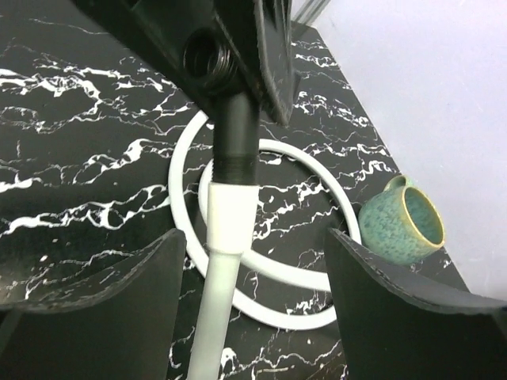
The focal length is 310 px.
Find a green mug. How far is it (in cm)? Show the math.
Location: (400, 222)
Edges: (373, 197), (427, 255)
Span in pixels = sqrt((427 - 373)^2 + (255 - 197)^2) = 79 px
Actual span ≈ 10.2 cm
Depth = focal length * actual span / span in pixels = 310 * 10.2 / 79 = 40.0 cm
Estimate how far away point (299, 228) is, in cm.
39.5
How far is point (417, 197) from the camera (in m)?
0.45
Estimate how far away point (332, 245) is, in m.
0.13
